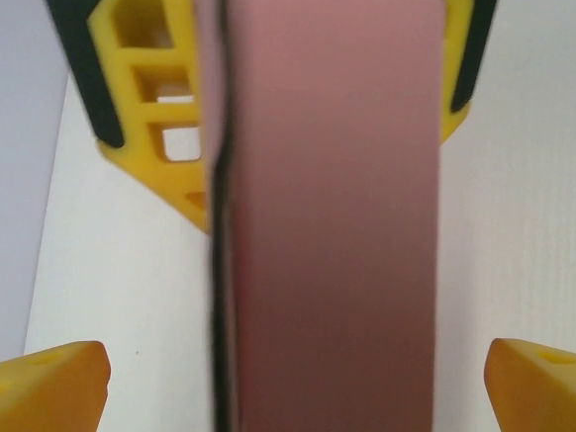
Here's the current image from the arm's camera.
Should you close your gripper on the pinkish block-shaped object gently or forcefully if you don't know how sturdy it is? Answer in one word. Gently
What depth does the camera see the spot at (335, 228) at? roughly 0.058 m
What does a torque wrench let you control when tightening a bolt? How tightly it's turned
What's the z-distance of the point at (450, 165) from the camera? roughly 0.206 m
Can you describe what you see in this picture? A blurry, pinkish-brown rectangular object with a dark edge is close to the camera in front of a yellow and black gripper, with a pale, plain surface behind it.
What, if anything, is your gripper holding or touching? A long pinkish-brown object with a dark edge appears to be held between the yellow gripper's jaws.
What's the distance from my viewpoint to the point at (473, 402)? roughly 0.179 m
